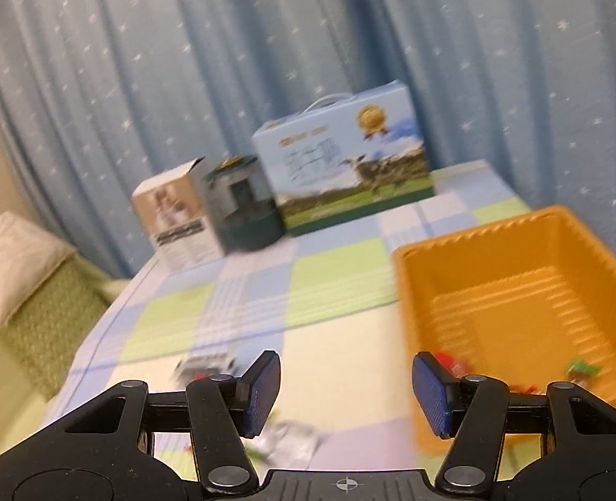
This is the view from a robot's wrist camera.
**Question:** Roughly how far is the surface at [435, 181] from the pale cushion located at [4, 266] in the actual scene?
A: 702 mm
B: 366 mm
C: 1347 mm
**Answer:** C

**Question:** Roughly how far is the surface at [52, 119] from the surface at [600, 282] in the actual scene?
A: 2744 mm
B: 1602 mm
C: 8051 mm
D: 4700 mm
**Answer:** B

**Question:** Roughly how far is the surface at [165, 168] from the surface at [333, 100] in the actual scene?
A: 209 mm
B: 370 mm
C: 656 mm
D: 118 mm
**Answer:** C

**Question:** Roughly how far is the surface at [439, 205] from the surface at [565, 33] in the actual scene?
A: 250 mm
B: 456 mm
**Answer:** B

